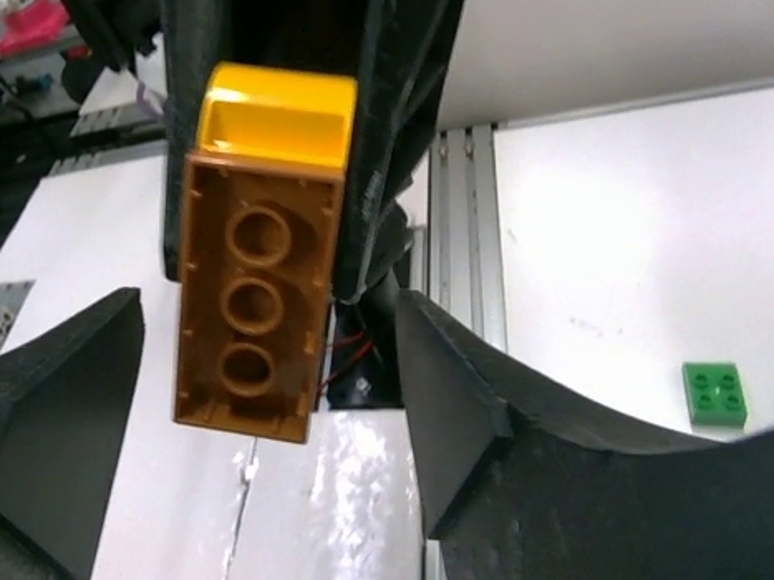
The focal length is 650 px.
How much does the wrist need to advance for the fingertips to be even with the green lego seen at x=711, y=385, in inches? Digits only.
4.9

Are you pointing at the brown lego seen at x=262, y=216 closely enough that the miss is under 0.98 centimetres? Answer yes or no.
no

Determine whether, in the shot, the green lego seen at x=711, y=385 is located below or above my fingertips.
below

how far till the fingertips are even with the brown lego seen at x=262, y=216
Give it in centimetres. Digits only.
0.7

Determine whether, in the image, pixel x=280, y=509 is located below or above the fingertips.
below

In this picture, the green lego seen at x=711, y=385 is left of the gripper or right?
right

